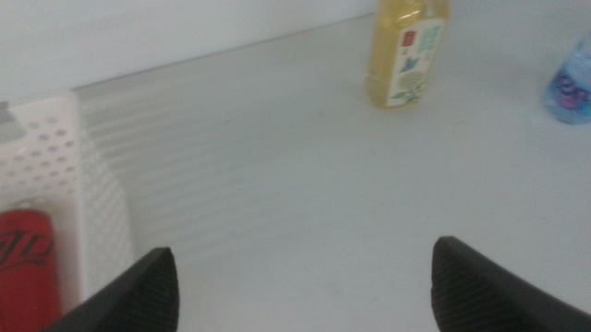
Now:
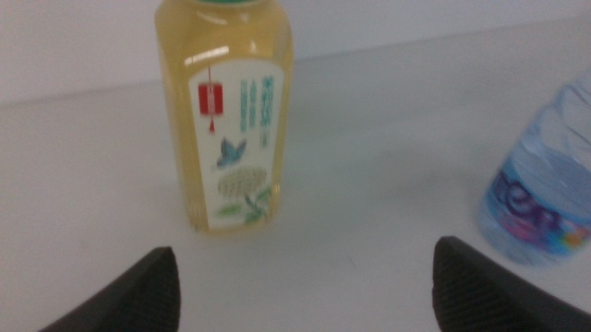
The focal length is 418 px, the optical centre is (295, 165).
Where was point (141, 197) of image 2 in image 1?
[341, 91]
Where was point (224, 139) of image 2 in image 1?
[409, 57]
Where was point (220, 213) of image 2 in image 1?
[394, 97]
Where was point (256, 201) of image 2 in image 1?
[414, 90]
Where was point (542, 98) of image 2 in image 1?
out of view
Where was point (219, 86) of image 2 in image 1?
[415, 32]
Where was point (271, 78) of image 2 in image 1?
[438, 26]
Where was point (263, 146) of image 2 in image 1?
[426, 60]
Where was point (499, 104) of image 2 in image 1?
[570, 21]
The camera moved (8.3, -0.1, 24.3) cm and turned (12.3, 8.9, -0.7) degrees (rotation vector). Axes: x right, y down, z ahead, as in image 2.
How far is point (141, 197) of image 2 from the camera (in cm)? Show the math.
Match in image 1: (341, 91)
Lens distortion: small
Corrected for the turn = (341, 91) rotated by (-12.3, -8.9, 0.7) degrees = (276, 182)
Shift in x = 276 - 141 = 135 px
Pixels from centre = 276 - 295 = -19 px
Depth = (focal length * move right - pixels from centre * move ahead) / shift = (418 * 8.3 - (-19) * 24.3) / 135 = (3469.4 - (-461.7)) / 135 = 3931.1 / 135 = 29.1 cm
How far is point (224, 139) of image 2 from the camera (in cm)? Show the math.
Match in image 1: (409, 57)
Lens distortion: small
Corrected for the turn = (409, 57) rotated by (-12.3, -8.9, 0.7) degrees = (340, 152)
Shift in x = 340 - 224 = 116 px
Pixels from centre = 340 - 295 = 45 px
Depth = (focal length * move right - pixels from centre * move ahead) / shift = (418 * 8.3 - 45 * 24.3) / 116 = (3469.4 - 1093.5) / 116 = 2375.9 / 116 = 20.5 cm
